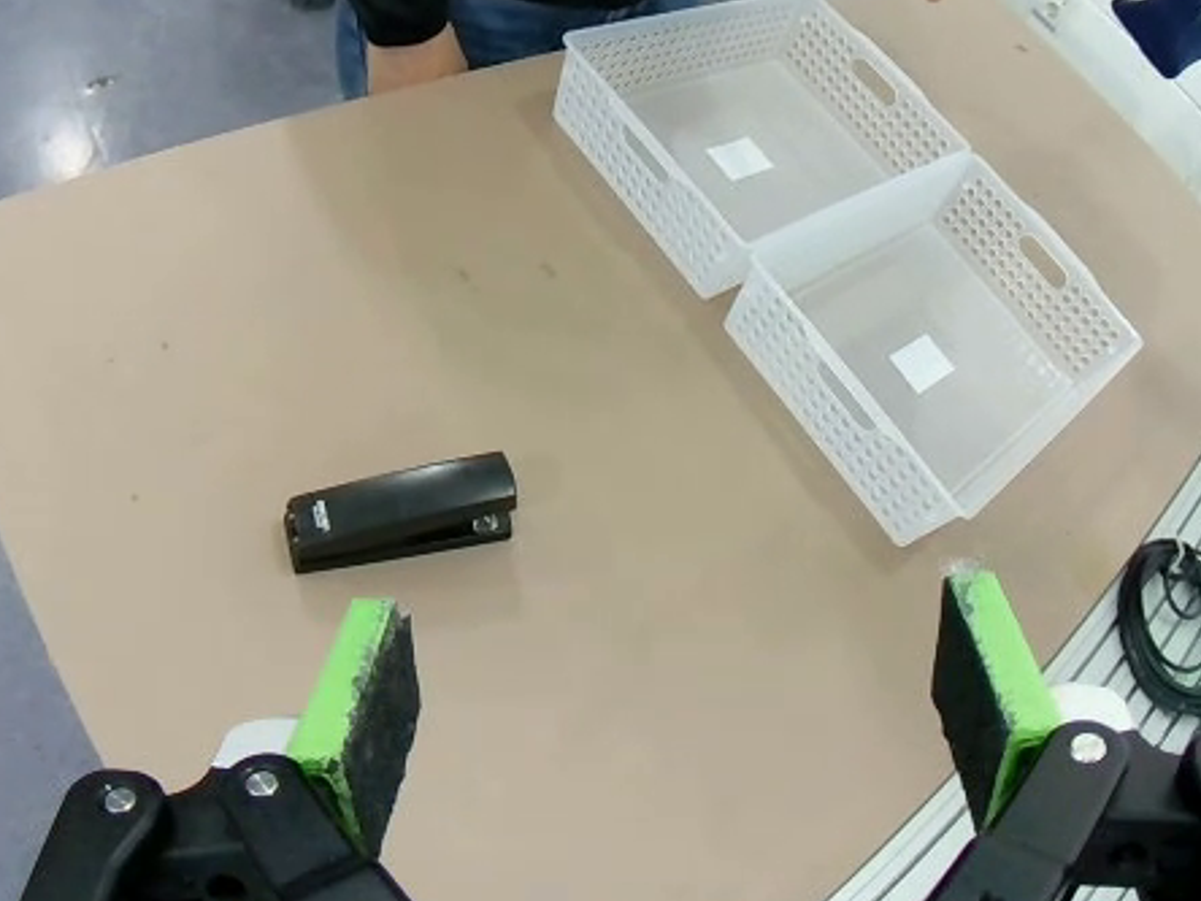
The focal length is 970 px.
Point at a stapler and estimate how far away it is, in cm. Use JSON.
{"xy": [401, 510], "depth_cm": 46.5}
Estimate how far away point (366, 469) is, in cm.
51.6
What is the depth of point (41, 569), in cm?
41.8
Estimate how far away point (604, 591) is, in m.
0.53
